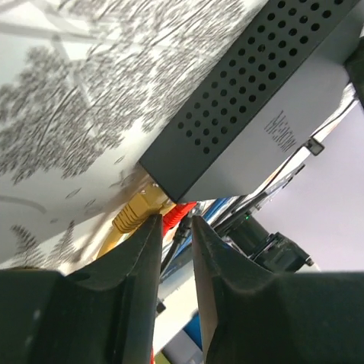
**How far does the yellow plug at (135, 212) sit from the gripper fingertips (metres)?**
0.02

